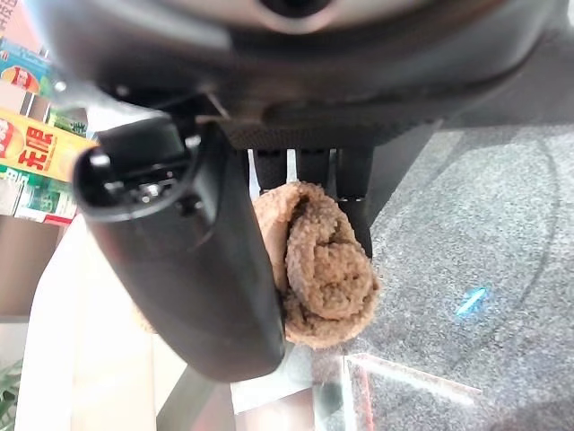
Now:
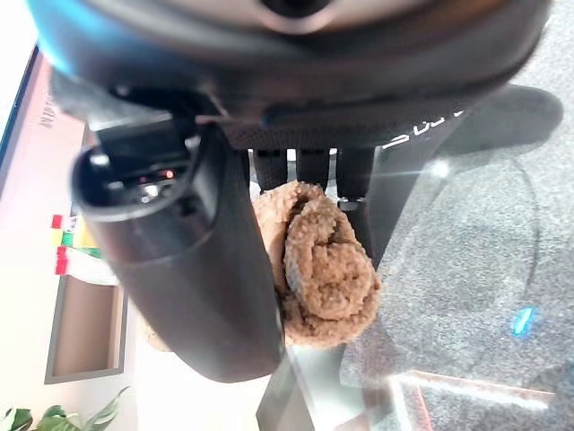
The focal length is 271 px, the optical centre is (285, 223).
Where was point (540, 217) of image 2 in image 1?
[559, 215]
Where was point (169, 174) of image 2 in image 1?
moved
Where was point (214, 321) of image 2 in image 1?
moved
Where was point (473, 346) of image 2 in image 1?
[446, 352]
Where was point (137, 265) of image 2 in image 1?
on the gripper
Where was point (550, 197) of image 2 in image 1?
out of view
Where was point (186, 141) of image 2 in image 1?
on the gripper
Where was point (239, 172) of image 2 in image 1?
on the gripper
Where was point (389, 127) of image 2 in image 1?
on the gripper
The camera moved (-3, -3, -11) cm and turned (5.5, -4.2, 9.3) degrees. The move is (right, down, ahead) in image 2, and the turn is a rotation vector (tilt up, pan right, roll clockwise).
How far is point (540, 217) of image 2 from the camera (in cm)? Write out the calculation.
Same point in image 1: (559, 215)
Lens distortion: small
Corrected for the turn = (559, 215) rotated by (-5.5, 4.2, -9.3) degrees = (597, 192)
Shift in x = 597 - 540 = 57 px
Pixels from centre = 597 - 285 = 312 px
Depth = (focal length * move right - pixels from centre * move ahead) / shift = (271 * (-3) - 312 * (-11)) / 57 = (-813 - (-3432)) / 57 = 2619 / 57 = 45.9 cm
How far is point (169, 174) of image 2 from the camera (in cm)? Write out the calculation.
Same point in image 1: it moved, so can't triangulate
Estimated depth ~ 6.1 cm
